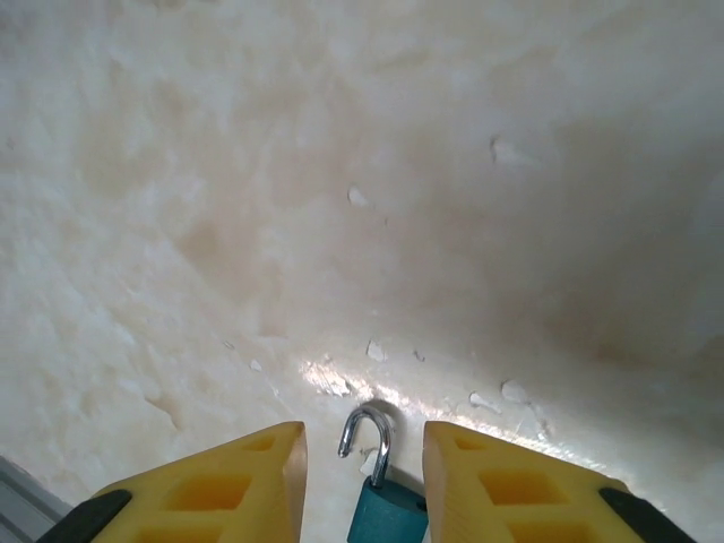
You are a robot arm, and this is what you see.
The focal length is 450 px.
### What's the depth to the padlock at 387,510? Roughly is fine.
0.15 m

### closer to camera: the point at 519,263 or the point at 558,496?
The point at 558,496

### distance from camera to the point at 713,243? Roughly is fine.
0.11 m

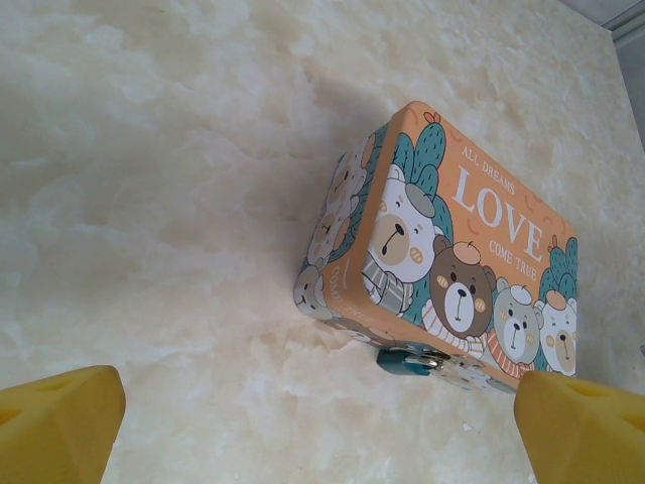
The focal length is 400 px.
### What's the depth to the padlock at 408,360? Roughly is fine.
0.24 m

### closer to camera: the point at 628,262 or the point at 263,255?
The point at 263,255

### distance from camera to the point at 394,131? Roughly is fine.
0.22 m

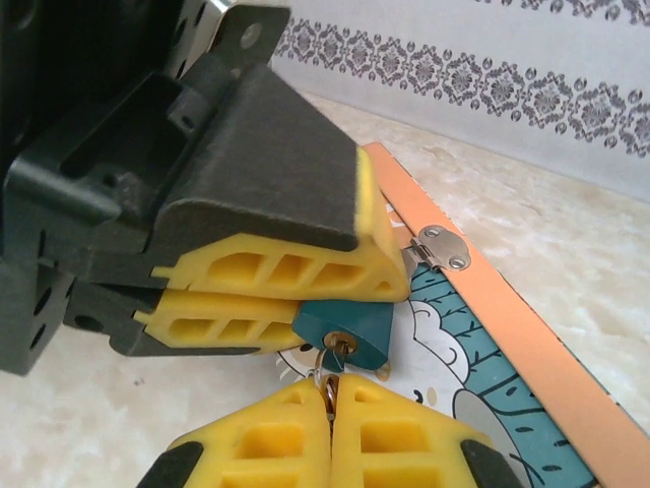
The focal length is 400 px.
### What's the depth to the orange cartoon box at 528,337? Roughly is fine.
0.11 m

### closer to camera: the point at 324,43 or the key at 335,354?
The key at 335,354

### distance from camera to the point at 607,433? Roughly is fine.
0.09 m

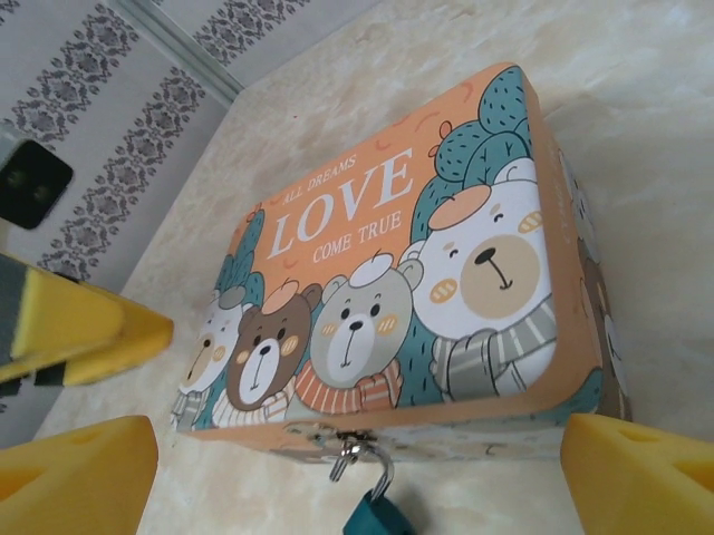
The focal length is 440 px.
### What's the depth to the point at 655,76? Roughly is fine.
0.20 m

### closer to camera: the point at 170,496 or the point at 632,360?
The point at 632,360

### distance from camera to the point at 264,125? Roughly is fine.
0.57 m

